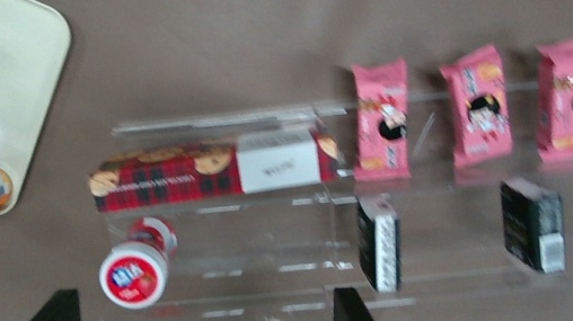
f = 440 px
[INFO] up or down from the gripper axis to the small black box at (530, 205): Down.
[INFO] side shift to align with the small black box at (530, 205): Right 27 cm.
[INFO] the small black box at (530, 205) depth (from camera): 38 cm.
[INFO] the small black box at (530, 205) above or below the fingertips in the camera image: Above.
